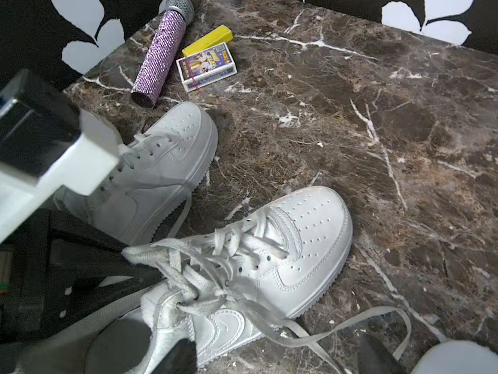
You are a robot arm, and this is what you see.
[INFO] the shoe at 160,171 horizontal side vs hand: left
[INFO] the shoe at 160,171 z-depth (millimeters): 284
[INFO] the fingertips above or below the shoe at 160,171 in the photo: below
